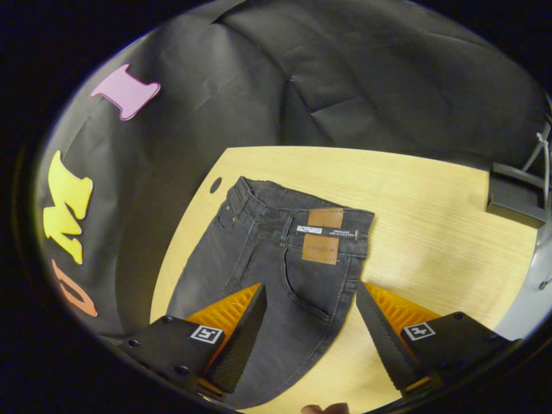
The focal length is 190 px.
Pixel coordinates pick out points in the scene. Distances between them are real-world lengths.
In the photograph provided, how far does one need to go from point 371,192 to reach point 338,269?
0.10m

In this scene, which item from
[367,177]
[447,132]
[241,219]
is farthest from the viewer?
[447,132]

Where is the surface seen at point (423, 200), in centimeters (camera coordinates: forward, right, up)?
(13.4, 14.0, 0.9)

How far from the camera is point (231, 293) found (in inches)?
9.16

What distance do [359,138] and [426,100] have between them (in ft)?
1.24

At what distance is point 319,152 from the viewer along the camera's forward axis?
0.27 m

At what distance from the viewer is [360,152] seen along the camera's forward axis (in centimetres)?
21.7

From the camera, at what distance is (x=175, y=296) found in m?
0.38

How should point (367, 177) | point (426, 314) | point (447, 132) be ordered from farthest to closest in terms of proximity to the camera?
point (447, 132), point (367, 177), point (426, 314)

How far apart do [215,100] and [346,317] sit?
69.1cm

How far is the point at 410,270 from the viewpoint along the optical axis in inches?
4.54

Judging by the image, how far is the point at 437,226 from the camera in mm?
114

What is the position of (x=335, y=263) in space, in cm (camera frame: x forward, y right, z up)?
(14.9, 5.1, -5.7)

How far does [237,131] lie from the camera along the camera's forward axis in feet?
1.92

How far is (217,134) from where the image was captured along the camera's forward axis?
564 millimetres

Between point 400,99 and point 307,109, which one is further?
point 307,109

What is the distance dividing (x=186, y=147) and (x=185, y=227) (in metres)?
0.28

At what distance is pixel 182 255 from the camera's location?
0.45 metres

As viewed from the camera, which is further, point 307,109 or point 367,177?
point 307,109

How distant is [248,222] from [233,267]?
7.9cm

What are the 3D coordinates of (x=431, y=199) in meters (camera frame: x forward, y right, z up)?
(0.128, 0.146, 0.010)

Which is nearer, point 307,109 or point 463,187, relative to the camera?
point 463,187

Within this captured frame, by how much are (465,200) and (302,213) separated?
0.18 meters
